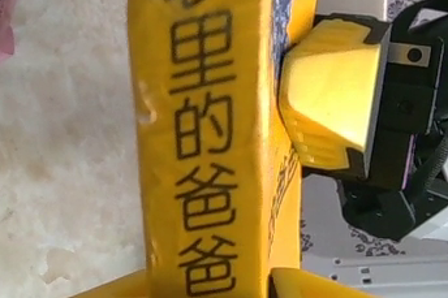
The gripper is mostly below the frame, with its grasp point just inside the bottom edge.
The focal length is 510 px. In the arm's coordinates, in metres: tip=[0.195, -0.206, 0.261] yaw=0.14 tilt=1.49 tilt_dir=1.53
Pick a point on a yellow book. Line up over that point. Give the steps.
Yellow book: at (206, 113)
Going straight down, the gripper lands: left of the image
Error right in the image ≈ -0.049 m, after correcting for the viewing angle (in raw pixels, the point is right of the landing spot)
Error up in the image ≈ -0.014 m
Image right, in the arm's axes = (cos(yaw), sin(yaw)) = (cos(0.14), sin(0.14)) = (0.990, 0.140)
Image up, in the arm's axes = (-sin(yaw), cos(yaw)) = (-0.140, 0.990)
Move = error right × image right + error up × image up = -0.049 × (0.990, 0.140) + (-0.014) × (-0.140, 0.990) = (-0.047, -0.021) m
New position = tip + move = (0.195, -0.206) + (-0.047, -0.021) = (0.148, -0.227) m
Length of the move = √((-0.047)² + (-0.021)²) = 0.051 m
Lined up already (within 0.02 m)? 0.051 ≥ 0.02, so no
